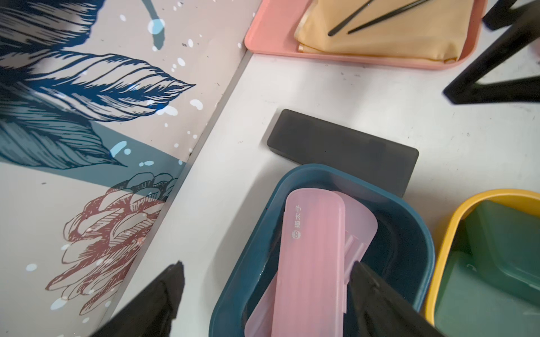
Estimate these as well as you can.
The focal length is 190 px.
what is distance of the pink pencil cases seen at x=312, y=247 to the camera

228 mm

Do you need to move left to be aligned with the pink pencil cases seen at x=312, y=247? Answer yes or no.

no

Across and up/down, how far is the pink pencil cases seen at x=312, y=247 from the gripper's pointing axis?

right by 55 mm and down by 98 mm

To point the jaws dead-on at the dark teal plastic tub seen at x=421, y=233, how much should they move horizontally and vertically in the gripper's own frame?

right by 143 mm and down by 44 mm

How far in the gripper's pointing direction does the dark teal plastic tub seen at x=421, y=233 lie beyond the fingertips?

67 mm

